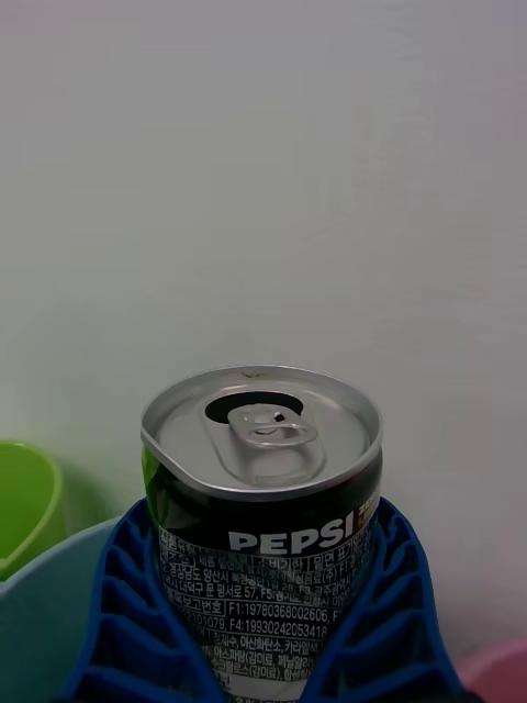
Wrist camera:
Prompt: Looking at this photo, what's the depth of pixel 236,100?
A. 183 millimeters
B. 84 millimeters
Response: A. 183 millimeters

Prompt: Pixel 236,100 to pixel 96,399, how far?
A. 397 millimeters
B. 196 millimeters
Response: B. 196 millimeters

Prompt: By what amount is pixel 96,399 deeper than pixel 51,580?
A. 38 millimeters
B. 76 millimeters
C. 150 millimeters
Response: B. 76 millimeters

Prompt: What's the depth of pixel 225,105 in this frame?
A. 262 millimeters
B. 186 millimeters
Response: B. 186 millimeters

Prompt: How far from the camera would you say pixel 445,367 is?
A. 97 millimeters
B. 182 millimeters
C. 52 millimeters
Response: B. 182 millimeters

